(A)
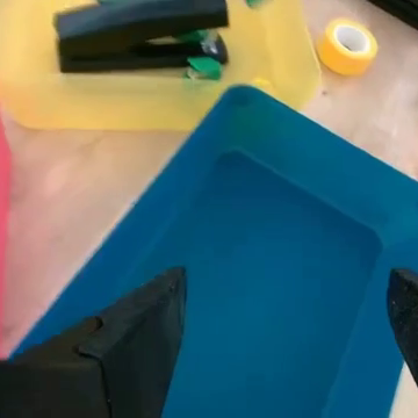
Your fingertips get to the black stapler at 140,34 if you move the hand 0.102 m to the left, 0.089 m up and 0.251 m forward.
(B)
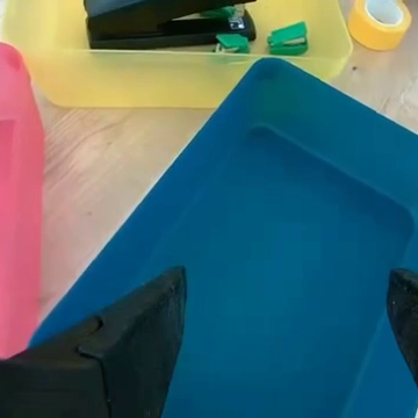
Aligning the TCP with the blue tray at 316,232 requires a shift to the right.
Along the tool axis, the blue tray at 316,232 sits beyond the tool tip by 0.176 m.
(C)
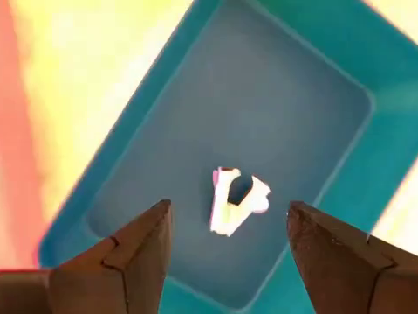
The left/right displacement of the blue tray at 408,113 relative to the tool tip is 0.155 m to the right.
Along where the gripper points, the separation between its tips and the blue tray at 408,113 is 0.126 m.
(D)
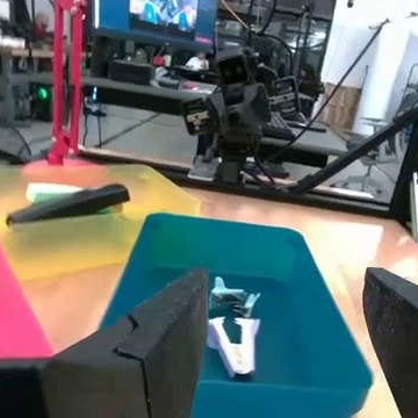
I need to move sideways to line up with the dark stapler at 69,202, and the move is 0.233 m to the left.
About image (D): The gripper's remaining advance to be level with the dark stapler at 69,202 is 0.339 m.
